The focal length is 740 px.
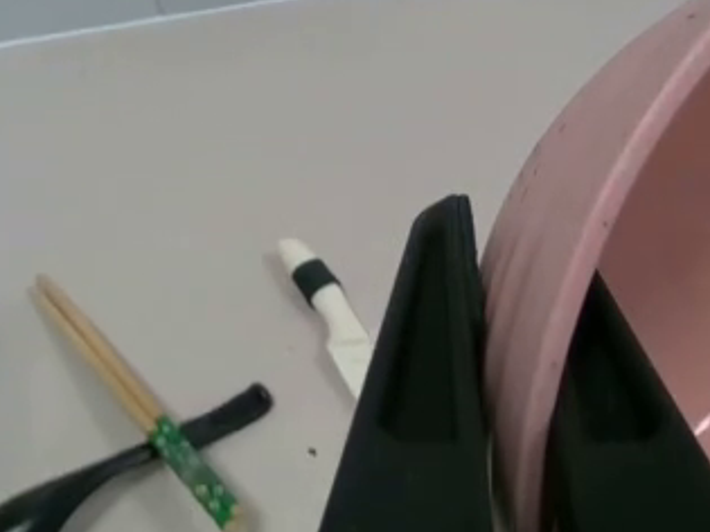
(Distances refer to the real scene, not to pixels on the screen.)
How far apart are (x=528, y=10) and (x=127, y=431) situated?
611mm

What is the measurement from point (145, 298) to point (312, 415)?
0.15 m

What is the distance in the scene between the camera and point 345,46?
74.7 centimetres

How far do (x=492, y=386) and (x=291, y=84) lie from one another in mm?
637

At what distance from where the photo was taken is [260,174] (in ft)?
1.93

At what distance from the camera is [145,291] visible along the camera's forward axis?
19.51 inches

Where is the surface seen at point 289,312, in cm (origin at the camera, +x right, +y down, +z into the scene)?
(-4.0, 2.9, 47.4)

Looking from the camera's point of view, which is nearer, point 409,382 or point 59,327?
point 409,382

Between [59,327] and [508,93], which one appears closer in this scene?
[59,327]

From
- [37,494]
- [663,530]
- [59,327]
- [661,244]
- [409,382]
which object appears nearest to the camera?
[663,530]

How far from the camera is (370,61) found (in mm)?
722

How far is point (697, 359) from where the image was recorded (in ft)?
0.49

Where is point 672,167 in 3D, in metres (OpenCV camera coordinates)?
(0.062, -0.019, 0.137)

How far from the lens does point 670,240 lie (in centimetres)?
14.3

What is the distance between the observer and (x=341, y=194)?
0.56 meters

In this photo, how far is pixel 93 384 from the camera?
0.44 m

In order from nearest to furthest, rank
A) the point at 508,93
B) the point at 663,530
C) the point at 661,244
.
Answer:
the point at 663,530 → the point at 661,244 → the point at 508,93

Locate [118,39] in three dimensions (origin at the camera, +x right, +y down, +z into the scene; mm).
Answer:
(-234, -226, 764)

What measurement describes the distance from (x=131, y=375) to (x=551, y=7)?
0.60m

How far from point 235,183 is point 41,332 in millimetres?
179

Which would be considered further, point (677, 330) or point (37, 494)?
point (37, 494)

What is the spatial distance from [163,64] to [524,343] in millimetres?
705

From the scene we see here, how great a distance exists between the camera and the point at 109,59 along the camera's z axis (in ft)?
2.41
